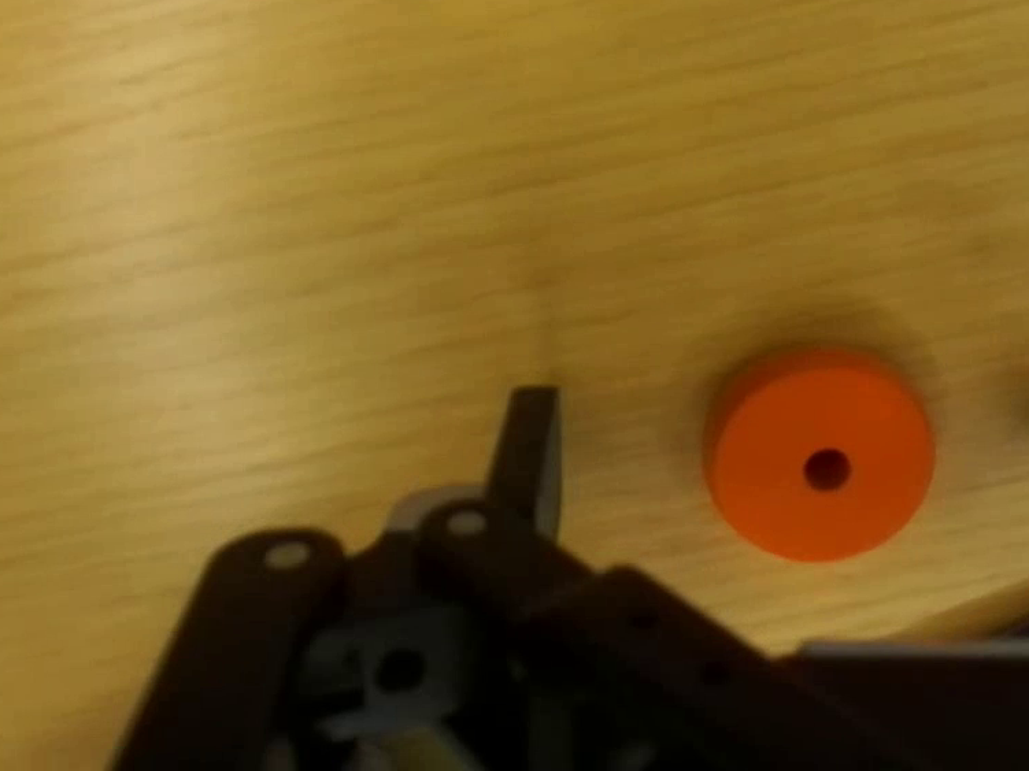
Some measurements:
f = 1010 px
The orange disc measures 0.036 m across.
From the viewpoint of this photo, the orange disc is 0.158 m away.
